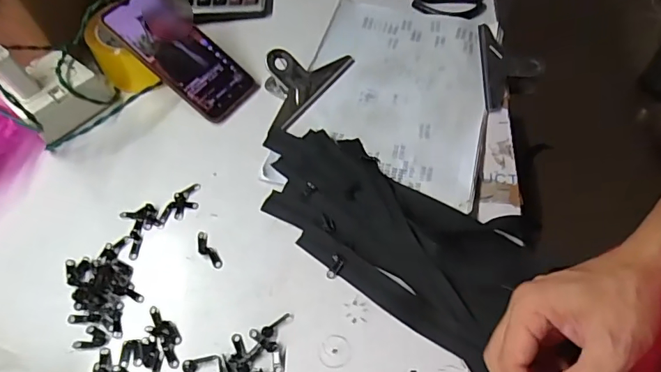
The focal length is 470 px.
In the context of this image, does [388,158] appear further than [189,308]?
Yes

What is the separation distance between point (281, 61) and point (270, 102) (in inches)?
1.98

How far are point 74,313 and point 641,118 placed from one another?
66.23 inches

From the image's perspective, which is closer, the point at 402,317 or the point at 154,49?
the point at 402,317

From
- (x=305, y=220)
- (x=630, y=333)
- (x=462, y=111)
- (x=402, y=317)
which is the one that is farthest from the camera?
(x=462, y=111)

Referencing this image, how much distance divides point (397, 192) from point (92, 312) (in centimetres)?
28.8

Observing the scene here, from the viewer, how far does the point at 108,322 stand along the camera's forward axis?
41.8 centimetres

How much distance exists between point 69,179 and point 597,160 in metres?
1.474

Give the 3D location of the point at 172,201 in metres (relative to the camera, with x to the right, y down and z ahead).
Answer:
(-0.154, 0.015, 0.478)

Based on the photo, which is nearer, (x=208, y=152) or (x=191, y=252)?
(x=191, y=252)

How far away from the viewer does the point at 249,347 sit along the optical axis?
392mm

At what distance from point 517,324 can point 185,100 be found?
1.350ft

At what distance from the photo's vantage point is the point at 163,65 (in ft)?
1.725

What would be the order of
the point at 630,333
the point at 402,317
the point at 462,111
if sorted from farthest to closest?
the point at 462,111 > the point at 402,317 > the point at 630,333

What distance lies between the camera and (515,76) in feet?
1.771

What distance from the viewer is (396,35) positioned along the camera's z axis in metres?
0.596

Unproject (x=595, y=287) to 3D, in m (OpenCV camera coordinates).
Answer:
(0.163, 0.063, 0.280)

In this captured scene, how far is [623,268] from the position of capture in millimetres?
281

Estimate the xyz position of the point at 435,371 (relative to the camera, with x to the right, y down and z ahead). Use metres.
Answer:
(0.083, 0.144, 0.365)

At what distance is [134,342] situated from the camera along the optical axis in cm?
40.5

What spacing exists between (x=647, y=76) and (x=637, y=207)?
440 millimetres

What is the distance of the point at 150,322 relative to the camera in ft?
1.354

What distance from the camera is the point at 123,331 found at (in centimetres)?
41.3
